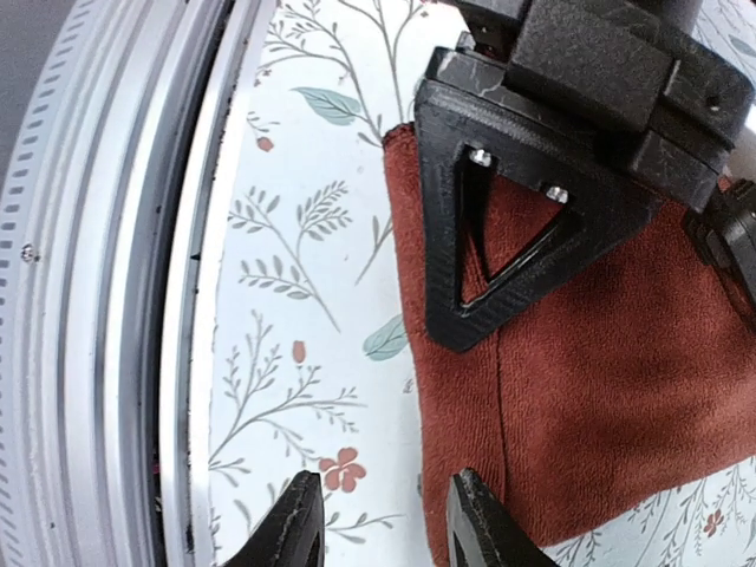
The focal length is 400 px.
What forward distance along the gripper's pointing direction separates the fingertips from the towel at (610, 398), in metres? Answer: 0.035 m
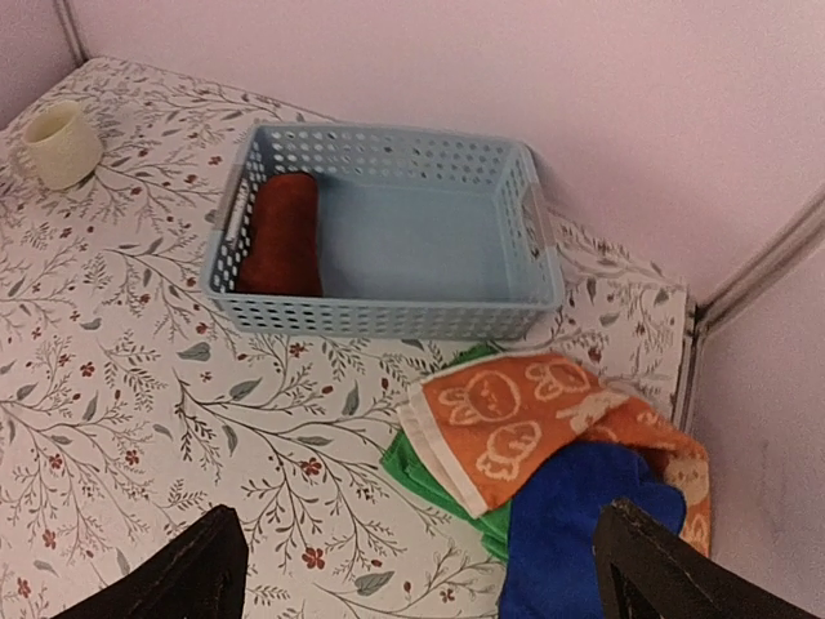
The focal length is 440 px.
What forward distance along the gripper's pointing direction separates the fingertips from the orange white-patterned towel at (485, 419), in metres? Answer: 0.206 m
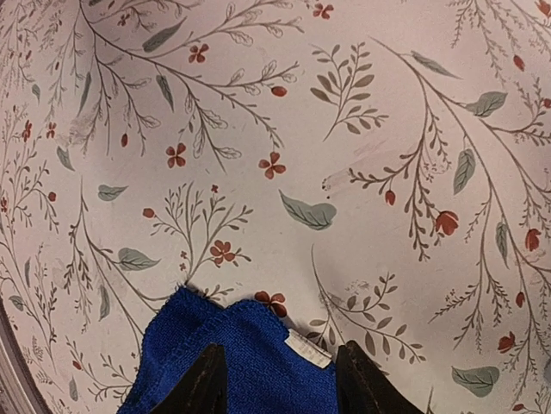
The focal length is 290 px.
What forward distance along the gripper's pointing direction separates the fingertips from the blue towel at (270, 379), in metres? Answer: 0.015 m
